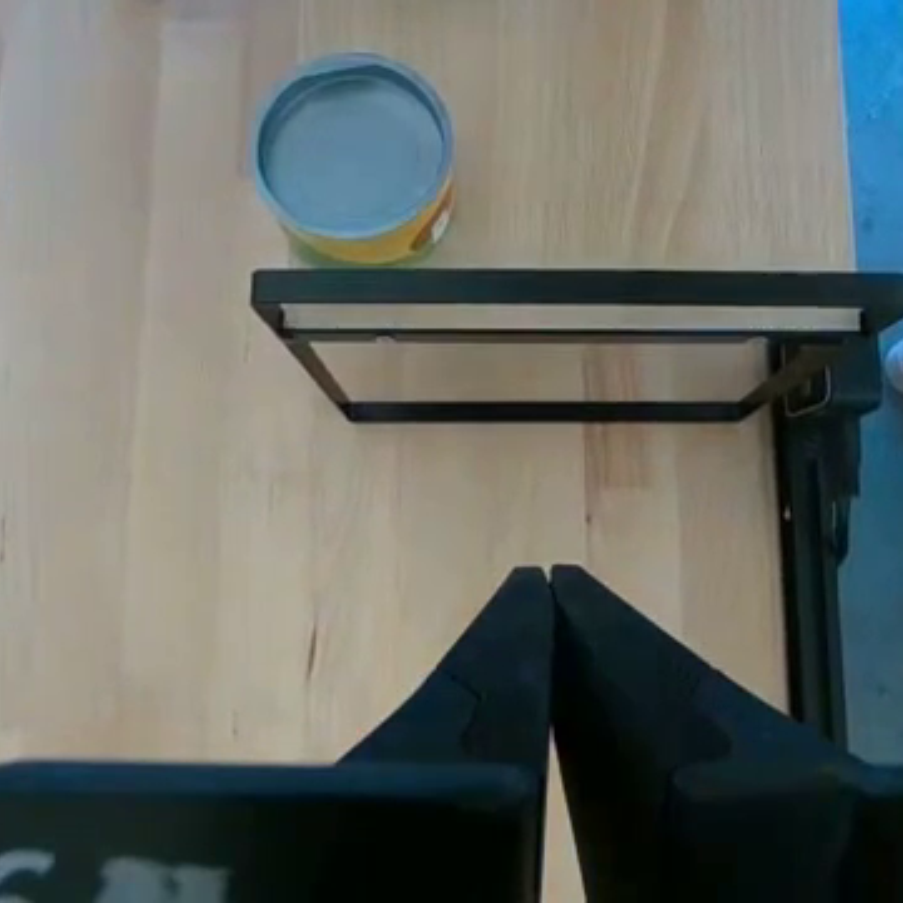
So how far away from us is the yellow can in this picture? I'd estimate 26.3cm.
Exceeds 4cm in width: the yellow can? yes
